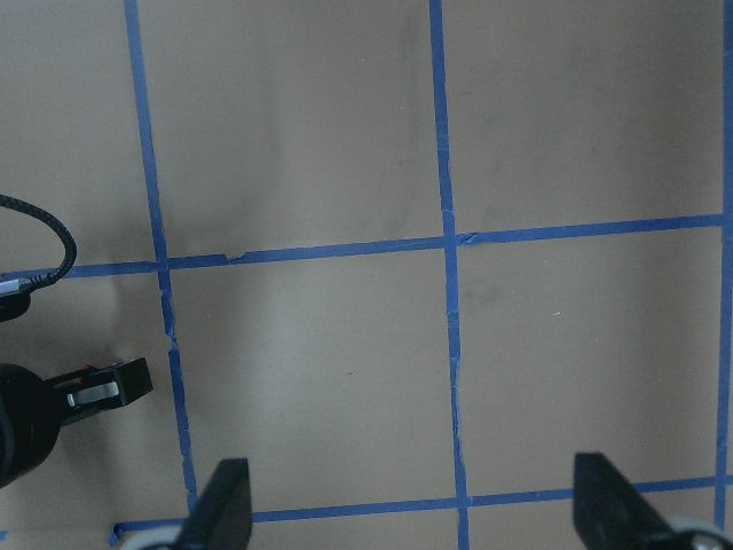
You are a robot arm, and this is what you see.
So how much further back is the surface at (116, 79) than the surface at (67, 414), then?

~0.07 m

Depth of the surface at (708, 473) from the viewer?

~0.48 m

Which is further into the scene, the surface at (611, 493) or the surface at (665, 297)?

the surface at (665, 297)

